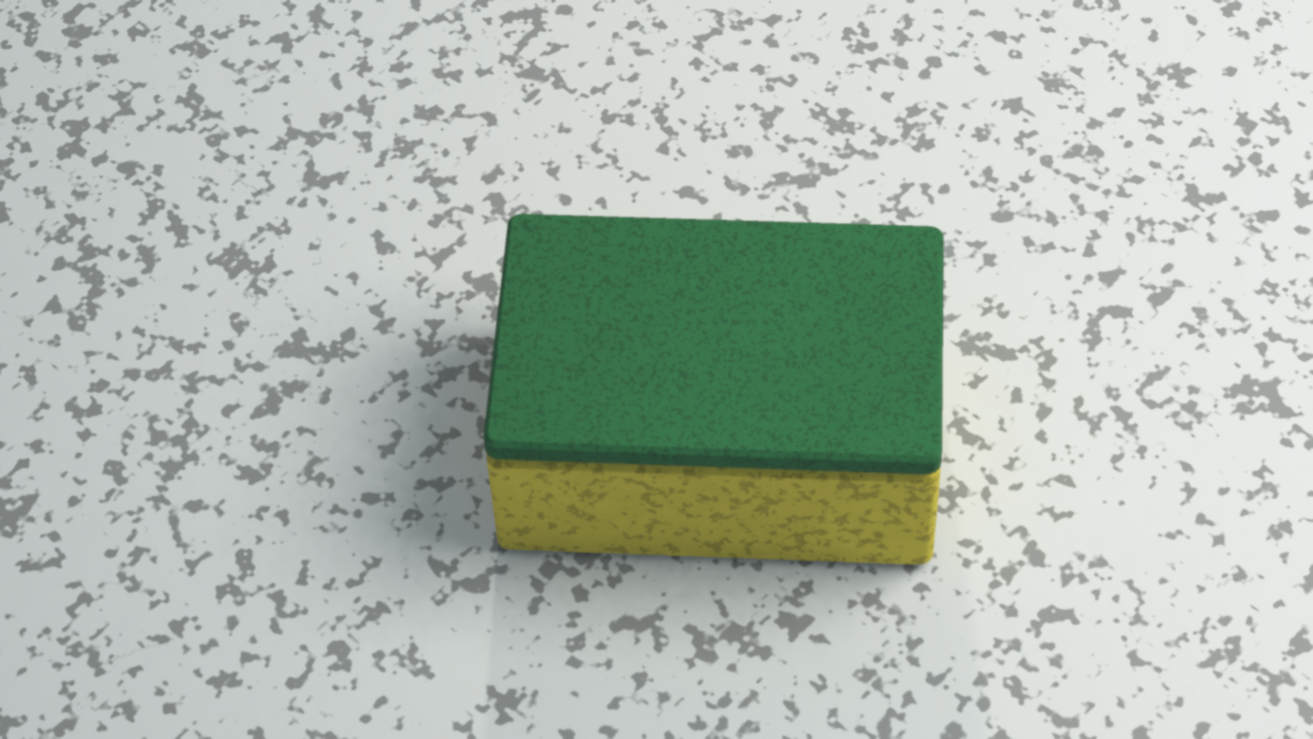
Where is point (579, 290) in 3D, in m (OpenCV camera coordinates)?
(-0.015, -0.016, 0.596)

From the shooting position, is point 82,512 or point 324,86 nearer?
point 82,512

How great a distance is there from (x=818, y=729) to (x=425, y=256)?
0.469 feet

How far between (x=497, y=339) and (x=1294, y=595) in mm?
166

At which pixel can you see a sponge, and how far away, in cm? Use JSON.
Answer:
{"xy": [717, 388], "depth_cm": 58.1}

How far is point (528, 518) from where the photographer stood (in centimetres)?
59.6

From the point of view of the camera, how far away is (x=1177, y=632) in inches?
23.35

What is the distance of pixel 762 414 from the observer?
0.58 m

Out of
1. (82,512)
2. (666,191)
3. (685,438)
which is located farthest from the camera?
(666,191)

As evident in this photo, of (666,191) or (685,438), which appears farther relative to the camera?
(666,191)

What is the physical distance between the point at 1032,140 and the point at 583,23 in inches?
4.21

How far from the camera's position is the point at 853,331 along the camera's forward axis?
23.16 inches

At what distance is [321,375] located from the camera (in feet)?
2.08

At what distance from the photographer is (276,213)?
661 millimetres

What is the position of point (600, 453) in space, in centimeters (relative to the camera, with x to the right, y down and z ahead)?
(-1.1, 1.6, 57.5)

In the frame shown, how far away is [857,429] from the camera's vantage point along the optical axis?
22.63 inches

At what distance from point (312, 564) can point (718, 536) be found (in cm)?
8.3

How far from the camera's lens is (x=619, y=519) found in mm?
594
